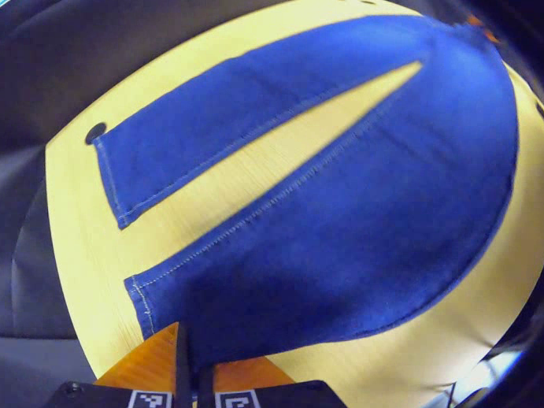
(1) What's nearer the camera in this picture, the spot at x=260, y=395 or the spot at x=6, y=103?
Solution: The spot at x=260, y=395.
(2) Depth estimate for the spot at x=23, y=216, please. Report lengths in centimeters. No need to be exact.
Solution: 34 cm.
(3) What is the distance between the camera and the spot at x=220, y=374, in centimeters? No need to be exact.
Solution: 8 cm.
